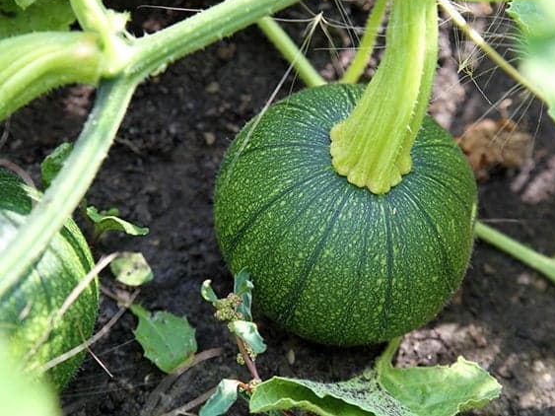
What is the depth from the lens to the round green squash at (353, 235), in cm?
70.8
